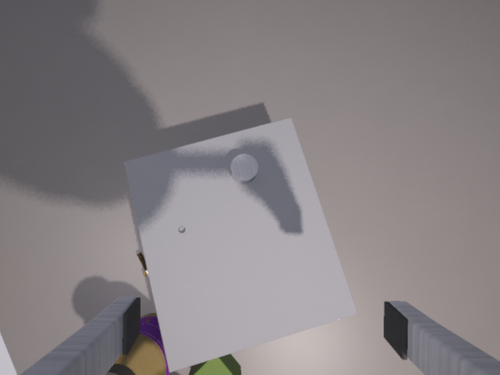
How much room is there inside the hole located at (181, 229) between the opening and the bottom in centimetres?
approximately 0.4cm
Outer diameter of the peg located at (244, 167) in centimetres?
approximately 1.9cm
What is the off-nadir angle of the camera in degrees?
approximately 10°
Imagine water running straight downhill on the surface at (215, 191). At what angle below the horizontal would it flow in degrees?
approximately 0°
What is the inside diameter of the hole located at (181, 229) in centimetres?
approximately 0.5cm
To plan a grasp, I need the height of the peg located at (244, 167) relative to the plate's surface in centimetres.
approximately 1.5cm
